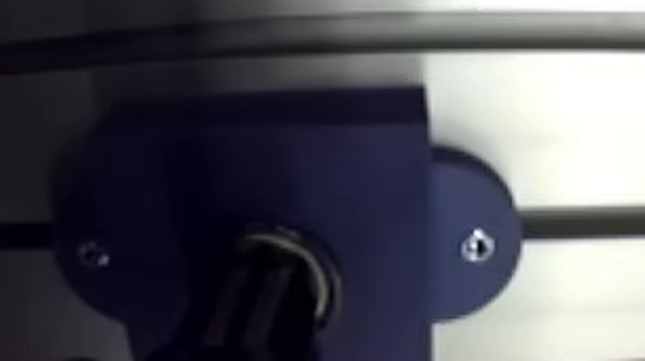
The spot at column 113, row 317 closer than 0.37 meters to the lens?
A) Yes B) No
=> A
Is it the case that the spot at column 242, row 264 is closer to the camera than the spot at column 637, row 307?
A) Yes B) No
=> A
camera to the spot at column 500, row 81 distance pls
A) 0.13 meters B) 0.18 meters
=> B
What's the camera's distance to the spot at column 284, row 70?
A) 0.53 meters B) 0.11 meters C) 0.31 meters D) 0.19 meters
=> D
